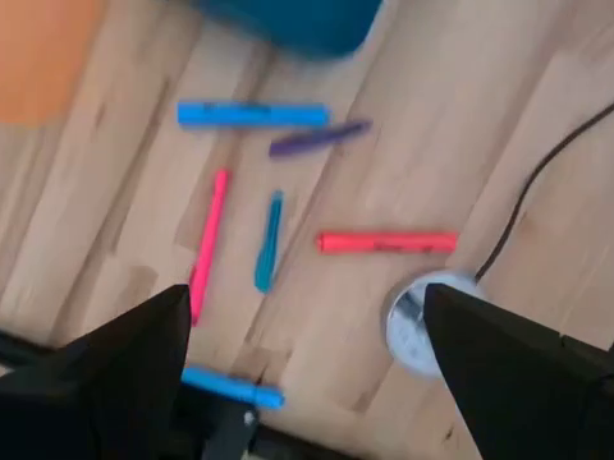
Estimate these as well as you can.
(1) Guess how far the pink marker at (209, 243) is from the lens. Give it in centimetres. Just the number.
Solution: 34.6
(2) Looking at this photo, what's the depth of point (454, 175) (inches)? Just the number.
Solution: 14.7
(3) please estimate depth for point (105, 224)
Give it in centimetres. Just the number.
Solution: 33.7
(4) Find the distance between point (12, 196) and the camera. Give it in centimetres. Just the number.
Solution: 32.2
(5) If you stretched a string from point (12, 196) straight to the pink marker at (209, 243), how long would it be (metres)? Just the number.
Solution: 0.167
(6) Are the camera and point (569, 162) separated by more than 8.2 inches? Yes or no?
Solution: Yes
